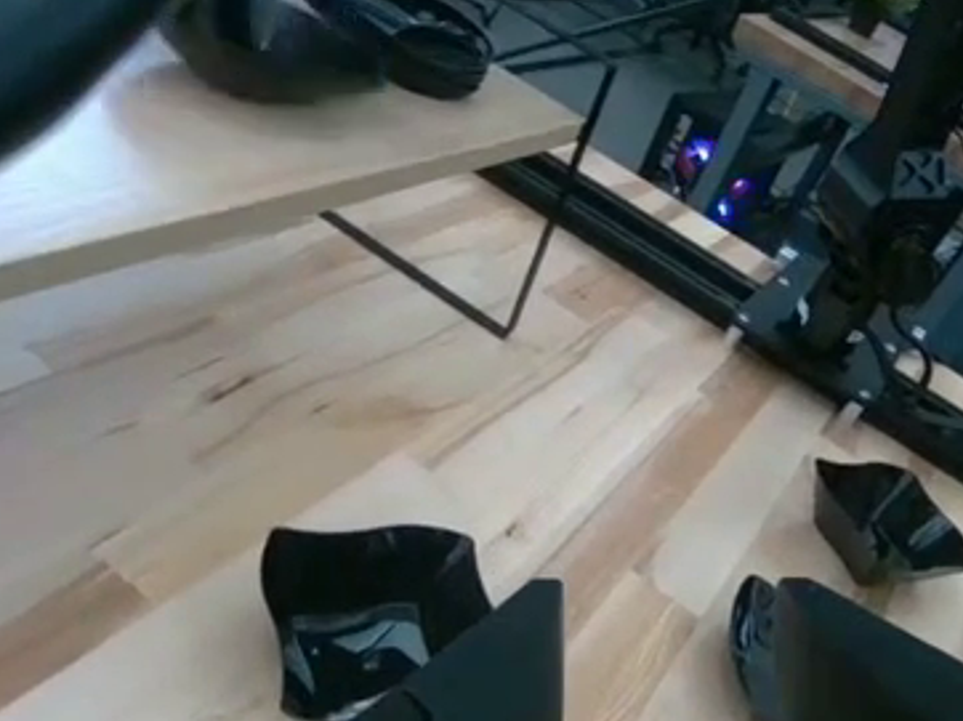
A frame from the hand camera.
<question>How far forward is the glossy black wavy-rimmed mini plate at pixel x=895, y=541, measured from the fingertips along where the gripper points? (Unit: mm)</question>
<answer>372</answer>
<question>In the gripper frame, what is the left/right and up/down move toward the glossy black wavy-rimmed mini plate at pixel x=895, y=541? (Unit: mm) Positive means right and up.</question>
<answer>[166, -157]</answer>
